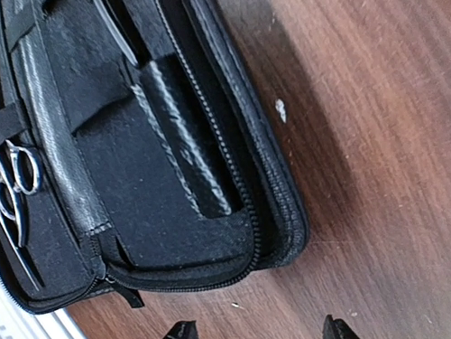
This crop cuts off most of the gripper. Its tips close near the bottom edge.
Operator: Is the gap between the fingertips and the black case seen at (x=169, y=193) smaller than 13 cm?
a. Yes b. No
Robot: a.
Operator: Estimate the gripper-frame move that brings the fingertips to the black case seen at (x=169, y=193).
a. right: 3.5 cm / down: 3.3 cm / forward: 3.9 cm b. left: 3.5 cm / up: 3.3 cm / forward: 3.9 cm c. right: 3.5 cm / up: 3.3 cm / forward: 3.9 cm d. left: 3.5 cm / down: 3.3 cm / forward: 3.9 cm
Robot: b.
